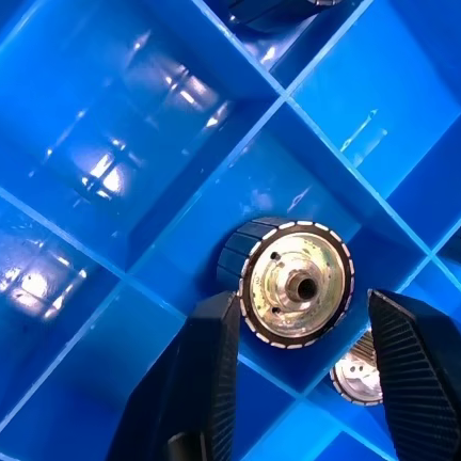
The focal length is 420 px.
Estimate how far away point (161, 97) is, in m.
0.121
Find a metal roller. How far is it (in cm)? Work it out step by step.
Location: (288, 269)
Endpoints: (253, 221), (327, 331)
Apparent span = sqrt((327 - 253)**2 + (331 - 221)**2) = 133 px
Actual span ~ 4.0 cm
Distance from the camera = focal length * actual span / apparent span = 420 * 4.0 / 133 = 12.6 cm
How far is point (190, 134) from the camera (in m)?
0.126
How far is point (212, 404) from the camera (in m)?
0.063
